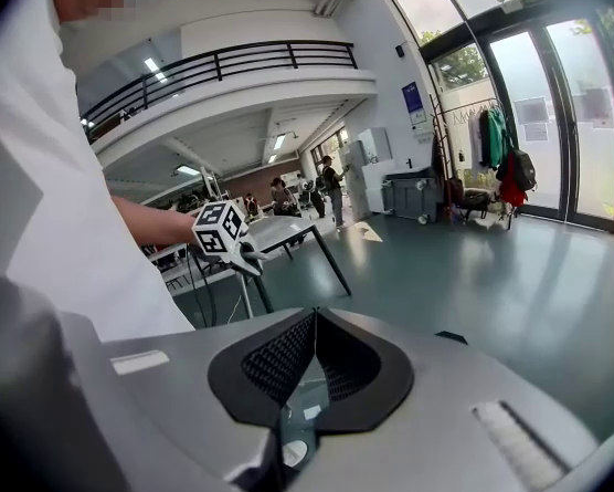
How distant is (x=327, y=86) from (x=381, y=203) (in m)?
2.261

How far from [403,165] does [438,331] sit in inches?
109.30

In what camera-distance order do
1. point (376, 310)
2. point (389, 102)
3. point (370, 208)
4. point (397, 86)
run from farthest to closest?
point (370, 208) > point (389, 102) > point (397, 86) > point (376, 310)

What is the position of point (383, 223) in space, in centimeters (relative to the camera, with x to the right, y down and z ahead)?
(127.5, -35.4, 259.2)

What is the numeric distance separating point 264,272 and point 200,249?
209.6cm

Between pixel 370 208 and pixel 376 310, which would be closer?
pixel 376 310

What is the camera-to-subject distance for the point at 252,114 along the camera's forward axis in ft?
8.156

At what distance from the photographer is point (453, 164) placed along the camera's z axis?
1.805 metres

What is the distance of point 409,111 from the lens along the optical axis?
6.080 feet

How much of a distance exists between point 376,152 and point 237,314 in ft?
10.679

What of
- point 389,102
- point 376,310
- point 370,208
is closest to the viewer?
point 376,310

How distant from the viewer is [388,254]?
1.764 metres

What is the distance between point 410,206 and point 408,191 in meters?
0.229

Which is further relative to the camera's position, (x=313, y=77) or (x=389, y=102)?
(x=389, y=102)

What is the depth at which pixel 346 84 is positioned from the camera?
6.558 ft

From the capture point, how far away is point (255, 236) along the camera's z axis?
139.7 centimetres

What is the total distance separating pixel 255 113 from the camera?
98.12 inches

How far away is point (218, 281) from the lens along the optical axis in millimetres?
2601

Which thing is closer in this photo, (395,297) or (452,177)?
(395,297)

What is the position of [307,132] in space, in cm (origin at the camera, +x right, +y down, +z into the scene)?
(-2.1, -317.1, 405.8)

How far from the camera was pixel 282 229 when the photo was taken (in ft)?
4.294

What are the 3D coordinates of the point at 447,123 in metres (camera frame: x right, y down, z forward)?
(2.014, -1.720, 1.542)

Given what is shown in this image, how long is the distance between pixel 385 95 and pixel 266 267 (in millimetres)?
3535
